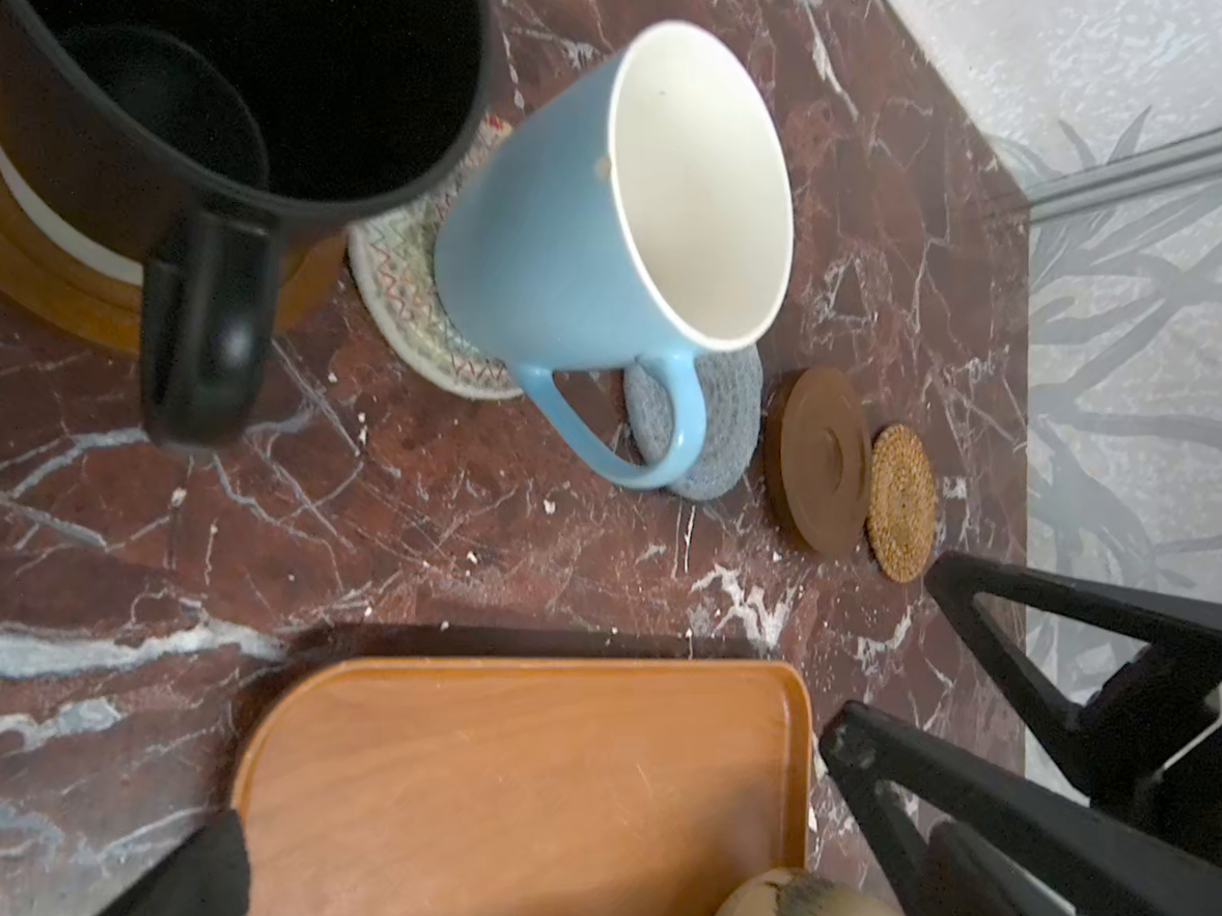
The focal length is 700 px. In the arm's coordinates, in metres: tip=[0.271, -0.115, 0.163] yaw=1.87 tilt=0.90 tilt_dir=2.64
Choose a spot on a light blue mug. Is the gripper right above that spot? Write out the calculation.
Light blue mug: pixel (615, 241)
Going straight down, the gripper lands at: (222, 696)
Gap right in the picture ≈ 0.053 m
Gap up in the picture ≈ 0.110 m
Picture right, in the arm's axes = (cos(yaw), sin(yaw)) = (cos(1.87), sin(1.87)) = (-0.295, 0.956)
Picture up, in the arm's axes = (-sin(yaw), cos(yaw)) = (-0.956, -0.295)
Move = gap right * picture right + gap up * picture up = 0.053 * (-0.295, 0.956) + 0.110 * (-0.956, -0.295) = (-0.121, 0.018) m
Target = tip + move = (0.271, -0.115) + (-0.121, 0.018) = (0.150, -0.097) m
Length of the move = sqrt((-0.121)^2 + 0.018^2) = 0.122 m
Lined up (within 0.02 m)? 0.122 >= 0.02, so no
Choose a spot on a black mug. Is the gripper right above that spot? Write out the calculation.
Black mug: pixel (227, 7)
Going straight down, the gripper lands at: (222, 696)
Gap right in the picture ≈ -0.020 m
Gap up in the picture ≈ 0.169 m
Picture right, in the arm's axes = (cos(yaw), sin(yaw)) = (cos(1.87), sin(1.87)) = (-0.295, 0.956)
Picture up, in the arm's axes = (-sin(yaw), cos(yaw)) = (-0.956, -0.295)
Move = gap right * picture right + gap up * picture up = -0.020 * (-0.295, 0.956) + 0.169 * (-0.956, -0.295) = (-0.156, -0.069) m
Target = tip + move = (0.271, -0.115) + (-0.156, -0.069) = (0.115, -0.184) m
Length of the move = sqrt((-0.156)^2 + (-0.069)^2) = 0.171 m
Lined up (within 0.02 m)? 0.171 >= 0.02, so no
